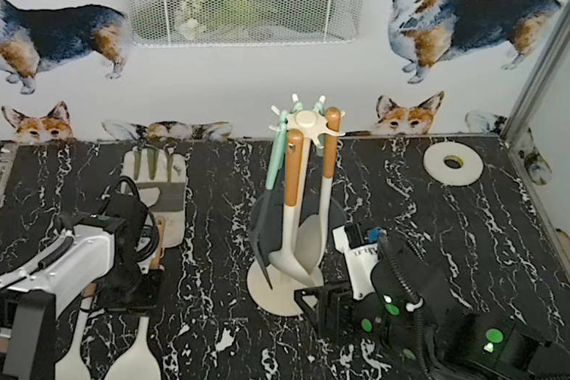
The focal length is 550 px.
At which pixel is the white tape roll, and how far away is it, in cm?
(470, 170), 118.2 cm
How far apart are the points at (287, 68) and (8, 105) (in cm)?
60.9
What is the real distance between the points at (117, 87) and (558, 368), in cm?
92.6
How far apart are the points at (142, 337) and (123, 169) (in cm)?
41.9
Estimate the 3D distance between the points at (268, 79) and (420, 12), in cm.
31.8
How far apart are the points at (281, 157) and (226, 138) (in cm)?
56.0
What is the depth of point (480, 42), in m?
1.099
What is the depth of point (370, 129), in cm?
127.2
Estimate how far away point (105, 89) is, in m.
1.151
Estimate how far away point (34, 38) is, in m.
1.057
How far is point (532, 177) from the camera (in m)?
1.225
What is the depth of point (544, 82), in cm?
113.3
